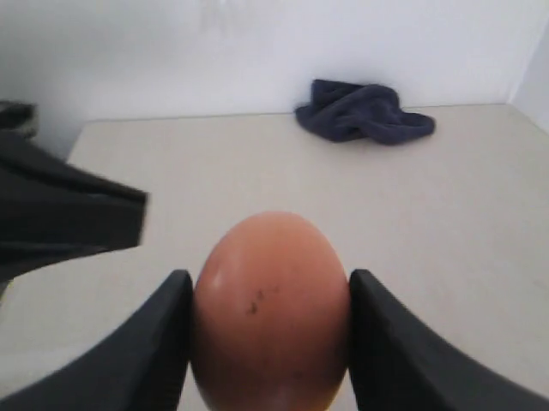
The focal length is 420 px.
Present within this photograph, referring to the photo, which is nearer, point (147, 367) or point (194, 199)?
point (147, 367)

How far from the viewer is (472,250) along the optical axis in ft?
1.49

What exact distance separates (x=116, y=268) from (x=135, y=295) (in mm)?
46

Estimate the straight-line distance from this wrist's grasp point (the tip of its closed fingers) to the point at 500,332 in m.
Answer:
0.33

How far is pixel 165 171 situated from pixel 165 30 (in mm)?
204

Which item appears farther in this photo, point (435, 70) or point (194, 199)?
point (435, 70)

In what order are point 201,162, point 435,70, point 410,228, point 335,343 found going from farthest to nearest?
point 435,70, point 201,162, point 410,228, point 335,343

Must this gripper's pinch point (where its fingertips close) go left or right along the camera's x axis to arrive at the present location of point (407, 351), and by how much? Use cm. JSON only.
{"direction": "right", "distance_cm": 2.5}

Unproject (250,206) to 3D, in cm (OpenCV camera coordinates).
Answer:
(-2.7, 2.3, 51.2)

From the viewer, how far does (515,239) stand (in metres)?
0.47

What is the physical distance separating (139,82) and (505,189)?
21.17 inches

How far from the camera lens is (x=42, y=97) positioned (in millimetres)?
643

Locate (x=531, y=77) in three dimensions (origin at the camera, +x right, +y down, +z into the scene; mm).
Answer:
(419, -180, 693)

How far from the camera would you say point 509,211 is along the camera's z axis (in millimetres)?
512

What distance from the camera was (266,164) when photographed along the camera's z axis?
0.59 metres

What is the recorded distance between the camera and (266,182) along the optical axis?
0.55m

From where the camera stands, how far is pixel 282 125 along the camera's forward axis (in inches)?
27.01

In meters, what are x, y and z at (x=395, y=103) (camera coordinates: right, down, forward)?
(0.198, -0.138, 0.691)

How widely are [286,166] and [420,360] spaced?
51.5 cm

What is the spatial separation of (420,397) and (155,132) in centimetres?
63.8

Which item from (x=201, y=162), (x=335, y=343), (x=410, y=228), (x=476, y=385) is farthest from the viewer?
(x=201, y=162)

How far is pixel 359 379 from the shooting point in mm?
106

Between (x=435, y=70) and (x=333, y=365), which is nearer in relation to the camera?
(x=333, y=365)

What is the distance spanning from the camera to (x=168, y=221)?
48.8cm

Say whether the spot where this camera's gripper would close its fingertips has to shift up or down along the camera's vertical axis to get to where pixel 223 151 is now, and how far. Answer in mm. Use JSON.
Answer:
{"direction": "up", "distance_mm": 86}

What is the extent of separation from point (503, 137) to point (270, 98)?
37.0 cm

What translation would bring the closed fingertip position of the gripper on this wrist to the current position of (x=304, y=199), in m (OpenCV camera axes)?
(0.039, -0.018, 0.406)
